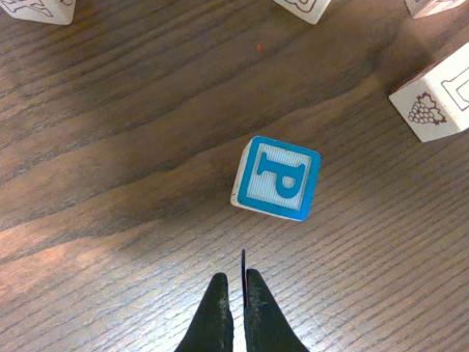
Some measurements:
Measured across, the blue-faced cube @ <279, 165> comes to 32 millimetres.
